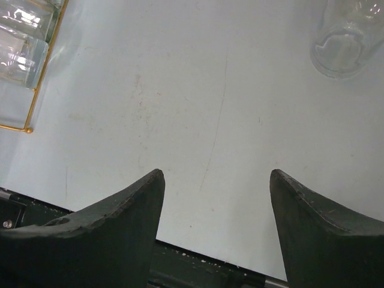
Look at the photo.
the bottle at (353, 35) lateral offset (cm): right by 22.8
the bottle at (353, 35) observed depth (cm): 42.5
